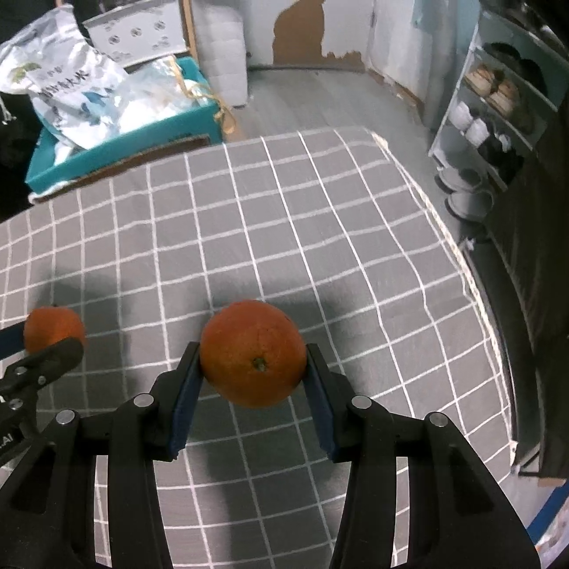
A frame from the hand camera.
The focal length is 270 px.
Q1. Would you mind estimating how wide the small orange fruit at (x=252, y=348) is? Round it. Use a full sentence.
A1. The real-world width of the small orange fruit at (x=252, y=348) is close to 4 cm.

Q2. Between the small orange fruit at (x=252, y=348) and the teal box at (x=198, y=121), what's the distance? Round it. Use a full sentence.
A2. The estimated distance from the teal box at (x=198, y=121) to the small orange fruit at (x=252, y=348) is 39 cm.

